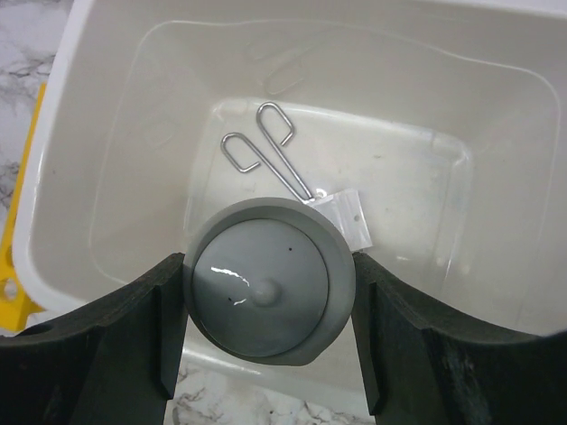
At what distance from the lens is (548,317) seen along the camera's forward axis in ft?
0.60

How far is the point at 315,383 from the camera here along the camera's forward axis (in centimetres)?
18.3

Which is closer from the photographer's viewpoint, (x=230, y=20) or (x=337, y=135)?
(x=230, y=20)

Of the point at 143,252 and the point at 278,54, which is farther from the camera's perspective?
the point at 143,252

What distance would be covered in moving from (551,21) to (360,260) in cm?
16.8

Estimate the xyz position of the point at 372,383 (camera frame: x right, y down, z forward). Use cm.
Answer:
(2.7, 5.3, 10.7)

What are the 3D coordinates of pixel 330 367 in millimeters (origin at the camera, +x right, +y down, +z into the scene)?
(25, 81, 184)

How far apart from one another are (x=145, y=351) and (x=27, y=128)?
46.9cm

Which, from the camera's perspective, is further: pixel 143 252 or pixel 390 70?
pixel 143 252

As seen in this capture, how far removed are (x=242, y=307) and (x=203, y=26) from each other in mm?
231

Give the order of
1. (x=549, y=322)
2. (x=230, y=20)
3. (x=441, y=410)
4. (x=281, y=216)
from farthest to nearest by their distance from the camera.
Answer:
(x=230, y=20) → (x=549, y=322) → (x=281, y=216) → (x=441, y=410)

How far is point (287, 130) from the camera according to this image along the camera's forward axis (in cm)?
37.6

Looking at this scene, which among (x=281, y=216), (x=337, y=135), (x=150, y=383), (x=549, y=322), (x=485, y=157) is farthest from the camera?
(x=337, y=135)

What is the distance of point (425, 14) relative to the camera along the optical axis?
20.0 cm

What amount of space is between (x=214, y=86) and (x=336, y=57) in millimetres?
154

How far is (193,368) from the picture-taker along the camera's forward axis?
0.38 m

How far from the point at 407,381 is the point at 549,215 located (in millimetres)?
184

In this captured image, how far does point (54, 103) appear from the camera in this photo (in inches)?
8.81

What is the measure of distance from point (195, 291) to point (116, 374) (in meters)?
0.04

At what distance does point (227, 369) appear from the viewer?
19.2 cm

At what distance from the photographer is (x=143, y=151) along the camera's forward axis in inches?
12.14

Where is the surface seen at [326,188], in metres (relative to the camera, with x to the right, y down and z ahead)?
(0.044, -0.025, 0.365)

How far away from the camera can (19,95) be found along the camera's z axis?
1.460ft
